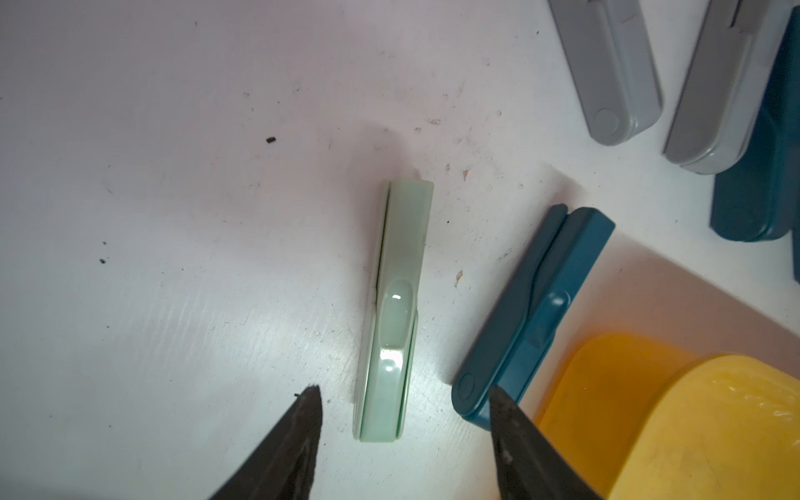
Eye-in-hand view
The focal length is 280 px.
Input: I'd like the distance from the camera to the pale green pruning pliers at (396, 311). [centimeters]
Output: I'd estimate 15.3 centimeters.
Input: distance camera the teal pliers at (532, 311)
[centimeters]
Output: Close to 16.4 centimeters.
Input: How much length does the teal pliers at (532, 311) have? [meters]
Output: Somewhere around 0.138 meters.
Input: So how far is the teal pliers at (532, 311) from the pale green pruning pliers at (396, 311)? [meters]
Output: Estimated: 0.080 meters.
